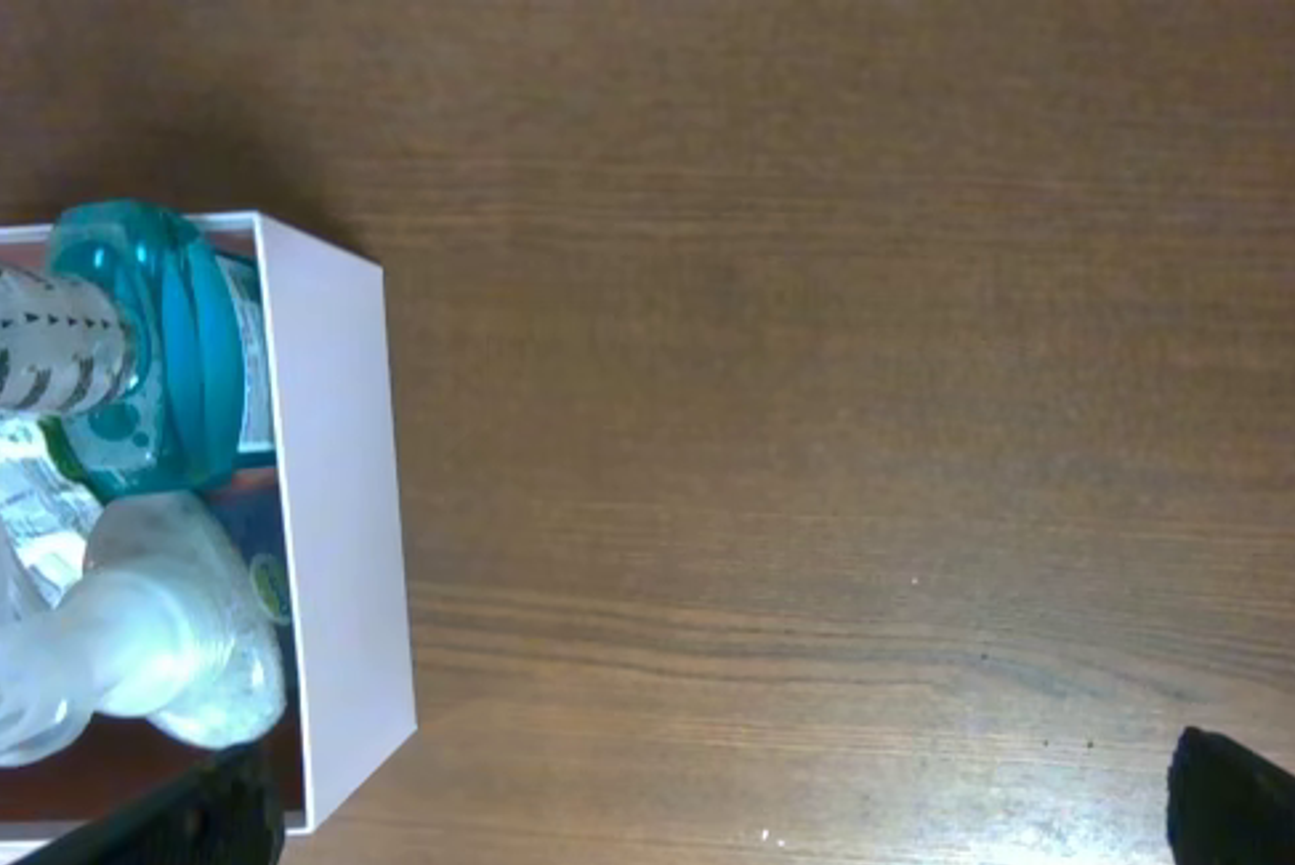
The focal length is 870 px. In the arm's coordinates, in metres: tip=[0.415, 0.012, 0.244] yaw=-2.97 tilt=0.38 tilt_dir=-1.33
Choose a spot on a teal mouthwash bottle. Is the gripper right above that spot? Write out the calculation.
Teal mouthwash bottle: at (118, 344)
Going straight down, the gripper lands at: (712, 534)
Error right in the image ≈ -0.139 m
Error up in the image ≈ 0.061 m
Image right, in the arm's axes = (cos(yaw), sin(yaw)) = (cos(-2.97), sin(-2.97)) = (-0.985, -0.171)
Image up, in the arm's axes = (-sin(yaw), cos(yaw)) = (0.171, -0.985)
Move = error right × image right + error up × image up = -0.139 × (-0.985, -0.171) + 0.061 × (0.171, -0.985) = (0.147, -0.036) m
New position = tip + move = (0.415, 0.012) + (0.147, -0.036) = (0.562, -0.024) m
Length of the move = √(0.147² + (-0.036)²) = 0.151 m
Lined up (within 0.02 m)? 0.151 ≥ 0.02, so no
